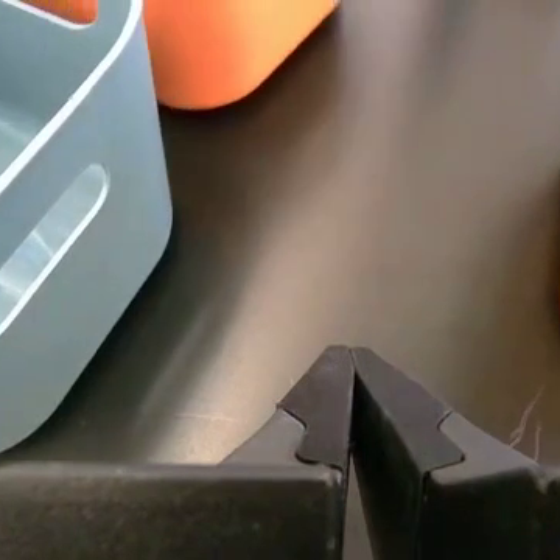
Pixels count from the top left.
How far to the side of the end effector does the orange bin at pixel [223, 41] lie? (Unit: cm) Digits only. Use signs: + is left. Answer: +4.7
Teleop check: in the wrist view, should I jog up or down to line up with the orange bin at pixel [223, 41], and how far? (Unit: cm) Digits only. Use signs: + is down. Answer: -8.2
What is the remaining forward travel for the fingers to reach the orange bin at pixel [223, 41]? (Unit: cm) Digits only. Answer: 16.0
